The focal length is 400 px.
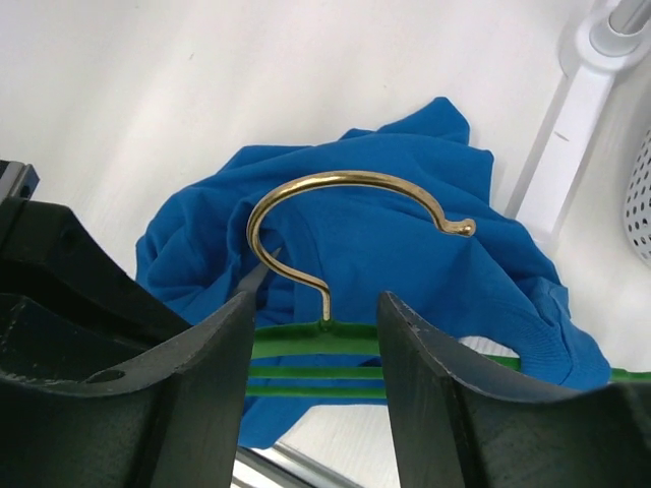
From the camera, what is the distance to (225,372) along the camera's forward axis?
10.0 cm

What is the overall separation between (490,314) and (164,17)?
0.406 meters

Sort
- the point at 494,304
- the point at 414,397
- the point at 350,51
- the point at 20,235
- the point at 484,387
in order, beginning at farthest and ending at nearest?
the point at 350,51 → the point at 494,304 → the point at 20,235 → the point at 414,397 → the point at 484,387

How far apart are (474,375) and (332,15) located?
38.1cm

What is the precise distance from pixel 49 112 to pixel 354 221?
1.089 feet

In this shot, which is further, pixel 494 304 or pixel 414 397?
pixel 494 304

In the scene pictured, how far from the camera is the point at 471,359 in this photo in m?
0.088

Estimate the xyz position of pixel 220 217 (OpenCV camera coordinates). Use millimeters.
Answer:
(-86, -25, 325)

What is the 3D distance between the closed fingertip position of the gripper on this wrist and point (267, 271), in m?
0.196

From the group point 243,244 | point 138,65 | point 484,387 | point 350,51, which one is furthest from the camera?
point 138,65

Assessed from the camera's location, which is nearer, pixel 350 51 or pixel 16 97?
pixel 350 51

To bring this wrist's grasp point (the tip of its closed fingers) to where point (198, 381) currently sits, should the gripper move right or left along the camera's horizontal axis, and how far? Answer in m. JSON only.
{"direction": "left", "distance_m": 0.021}

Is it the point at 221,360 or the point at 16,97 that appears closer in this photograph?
the point at 221,360

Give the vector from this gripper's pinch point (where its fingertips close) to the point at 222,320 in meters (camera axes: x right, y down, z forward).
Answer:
(-0.025, 0.000, -0.038)

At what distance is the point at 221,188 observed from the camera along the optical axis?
1.085 feet

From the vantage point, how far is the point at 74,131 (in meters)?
0.388

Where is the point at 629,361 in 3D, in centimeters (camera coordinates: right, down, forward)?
(22.9, 8.6, 29.6)

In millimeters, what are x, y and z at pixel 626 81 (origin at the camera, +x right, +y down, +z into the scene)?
(249, -137, 326)

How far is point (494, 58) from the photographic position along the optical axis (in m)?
0.345

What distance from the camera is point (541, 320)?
0.205m

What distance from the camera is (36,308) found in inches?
4.51

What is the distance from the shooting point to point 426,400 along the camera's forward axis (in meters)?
0.082

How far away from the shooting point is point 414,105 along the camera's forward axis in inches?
13.68

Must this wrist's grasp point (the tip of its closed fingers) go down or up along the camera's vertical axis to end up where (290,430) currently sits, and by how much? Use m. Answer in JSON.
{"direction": "down", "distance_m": 0.129}

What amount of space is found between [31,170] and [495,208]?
0.307m

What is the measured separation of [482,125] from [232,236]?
22.9cm

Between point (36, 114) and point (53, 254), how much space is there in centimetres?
37.2
